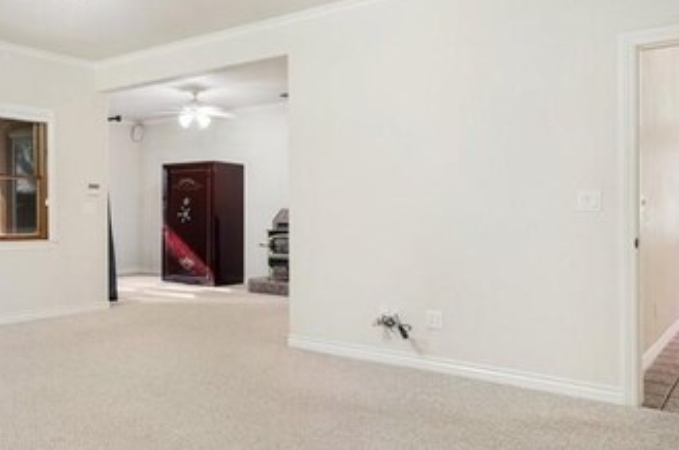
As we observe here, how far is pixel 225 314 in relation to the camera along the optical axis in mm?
6748

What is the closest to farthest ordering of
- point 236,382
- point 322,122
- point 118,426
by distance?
1. point 118,426
2. point 236,382
3. point 322,122

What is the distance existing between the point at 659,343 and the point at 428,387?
2436 mm

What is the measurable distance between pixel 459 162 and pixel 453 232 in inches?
18.0

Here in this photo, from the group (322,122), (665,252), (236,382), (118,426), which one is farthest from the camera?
(665,252)

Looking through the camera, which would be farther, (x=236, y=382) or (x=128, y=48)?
(x=128, y=48)

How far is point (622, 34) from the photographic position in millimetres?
4007

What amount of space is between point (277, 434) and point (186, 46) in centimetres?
393

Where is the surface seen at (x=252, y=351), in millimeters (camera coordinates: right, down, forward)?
(-665, 959, 4974)

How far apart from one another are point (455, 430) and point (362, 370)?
123 centimetres

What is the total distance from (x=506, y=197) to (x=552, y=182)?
0.90 ft

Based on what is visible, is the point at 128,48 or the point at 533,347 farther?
the point at 128,48

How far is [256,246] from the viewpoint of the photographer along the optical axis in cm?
981

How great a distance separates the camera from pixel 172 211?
32.3ft

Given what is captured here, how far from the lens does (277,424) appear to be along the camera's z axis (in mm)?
3295

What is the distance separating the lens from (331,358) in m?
4.87

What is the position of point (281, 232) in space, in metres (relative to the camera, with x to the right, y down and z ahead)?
(-0.81, 0.10, 8.97)

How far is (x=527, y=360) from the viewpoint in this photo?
169 inches

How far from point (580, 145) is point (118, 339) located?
143 inches

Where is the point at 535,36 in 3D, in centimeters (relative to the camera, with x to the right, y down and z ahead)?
(114, -113, 427)

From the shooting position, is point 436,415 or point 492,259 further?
point 492,259

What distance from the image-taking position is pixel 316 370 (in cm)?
446

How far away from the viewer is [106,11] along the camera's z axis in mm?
4874
